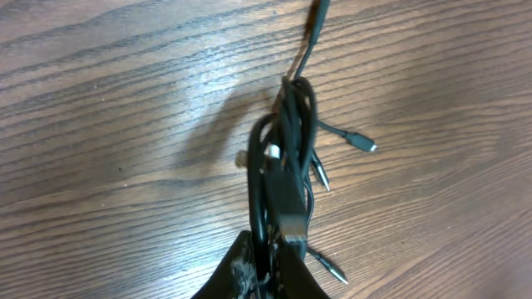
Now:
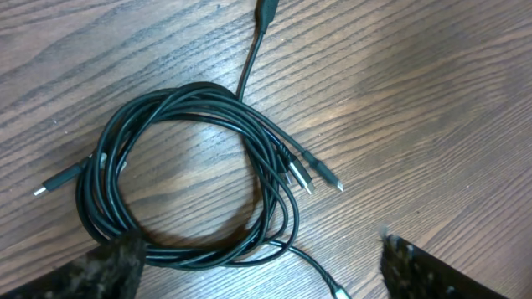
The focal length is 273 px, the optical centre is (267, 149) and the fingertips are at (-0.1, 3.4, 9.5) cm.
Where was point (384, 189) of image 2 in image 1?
[379, 216]
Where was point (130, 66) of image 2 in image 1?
[180, 49]
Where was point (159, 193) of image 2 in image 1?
[178, 178]
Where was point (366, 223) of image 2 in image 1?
[357, 244]
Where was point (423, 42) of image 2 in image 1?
[440, 89]
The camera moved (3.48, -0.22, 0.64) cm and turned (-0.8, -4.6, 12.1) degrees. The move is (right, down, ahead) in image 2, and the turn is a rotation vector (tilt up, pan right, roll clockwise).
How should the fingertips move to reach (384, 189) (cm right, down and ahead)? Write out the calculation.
Match in image 1: (379, 216)
Lens distortion: small
With the camera's turn undone = (379, 216) rotated by (0.8, 4.6, -12.1) degrees = (417, 186)
Parallax in x = 417 − 384 = 33 px
Pixels from centre = 417 − 267 = 150 px
Depth = (focal length × move right − pixels from centre × move ahead) ÷ parallax = (273 × 3.48 − 150 × 0.64) ÷ 33 = (950.04 − 96) ÷ 33 = 854.04 ÷ 33 = 25.9 cm
Right of the camera = (x − centre x) × depth ÷ focal length = (384 − 267) × 25.9 ÷ 273 = 11.1 cm
Down from the camera = (y − centre y) × depth ÷ focal length = (189 − 149) × 25.9 ÷ 273 = 3.8 cm
Offset = (right, down, depth) − fingertips = (11.1, 3.8, 25.9) − (-0.1, 3.4, 9.5) = (11.2, 0.4, 16.4) cm
Would closing now pinch that exact spot? no
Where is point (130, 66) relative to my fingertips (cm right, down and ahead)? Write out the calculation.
Match in image 1: (180, 49)
Lens distortion: small
With the camera's turn undone = (180, 49) rotated by (0.8, 4.6, -12.1) degrees = (184, 65)
Parallax in x = 184 − 130 = 54 px
Pixels from centre = 184 − 267 = -83 px
Depth = (focal length × move right − pixels from centre × move ahead) ÷ parallax = (273 × 3.48 − (-83) × 0.64) ÷ 54 = (950.04 − (-53.12)) ÷ 54 = 1003.16 ÷ 54 = 18.6 cm
Right of the camera = (x − centre x) × depth ÷ focal length = (130 − 267) × 18.6 ÷ 273 = -9.3 cm
Down from the camera = (y − centre y) × depth ÷ focal length = (66 − 149) × 18.6 ÷ 273 = -5.7 cm
Offset = (right, down, depth) − fingertips = (-9.3, -5.7, 18.6) − (-0.1, 3.4, 9.5) = (-9.2, -9.1, 9.1) cm
Would closing now pinch that exact spot? no
